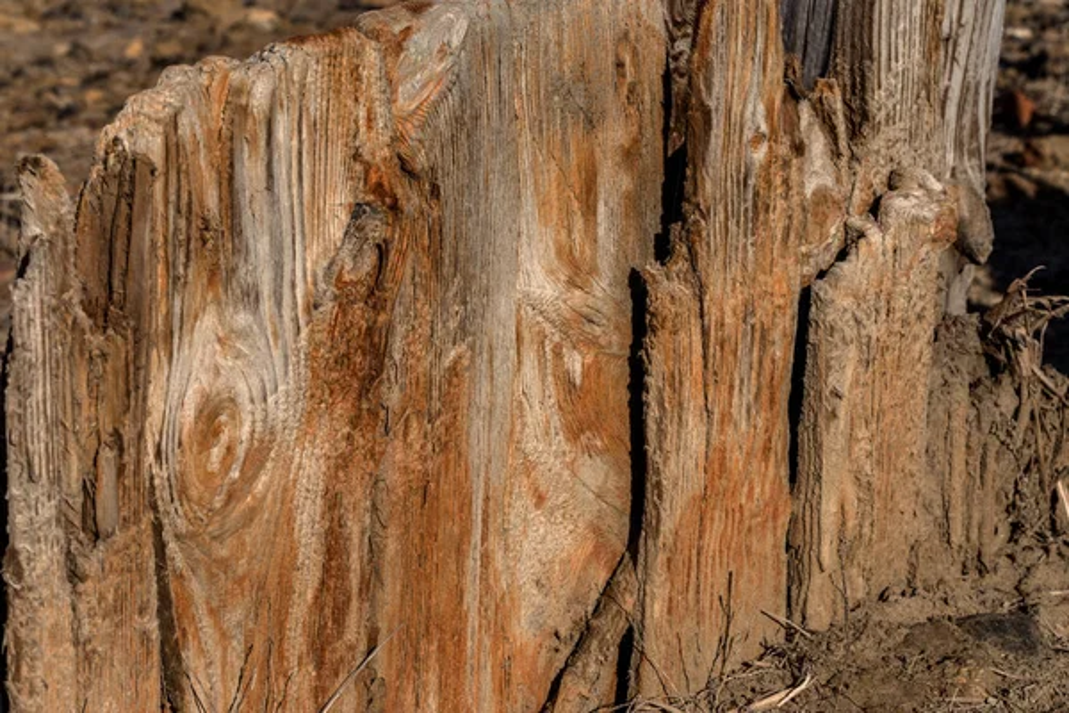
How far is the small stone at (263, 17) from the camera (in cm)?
887.5
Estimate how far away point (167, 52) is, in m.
8.406
